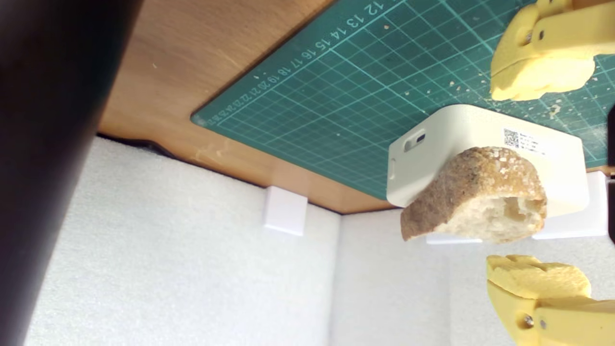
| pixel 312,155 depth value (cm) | 42.3 |
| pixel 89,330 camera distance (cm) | 40.4 |
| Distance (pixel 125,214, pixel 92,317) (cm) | 12.0 |
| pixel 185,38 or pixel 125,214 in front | pixel 185,38 |
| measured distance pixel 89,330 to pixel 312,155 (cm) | 31.7 |
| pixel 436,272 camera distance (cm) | 49.7 |
